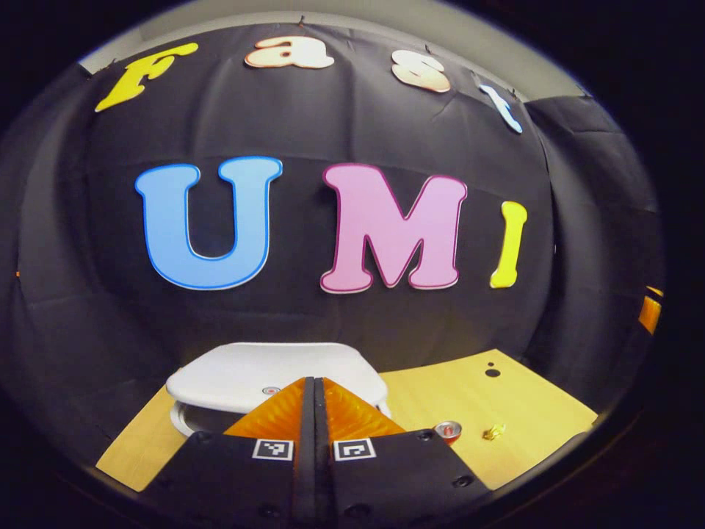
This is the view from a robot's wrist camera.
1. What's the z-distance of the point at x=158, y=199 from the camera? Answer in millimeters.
350
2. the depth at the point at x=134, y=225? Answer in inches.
13.7
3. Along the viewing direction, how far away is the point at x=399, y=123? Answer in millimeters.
451
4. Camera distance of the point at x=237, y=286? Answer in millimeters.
464
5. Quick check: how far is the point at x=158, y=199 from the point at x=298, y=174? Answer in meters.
0.311
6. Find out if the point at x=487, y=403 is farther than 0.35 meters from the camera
yes
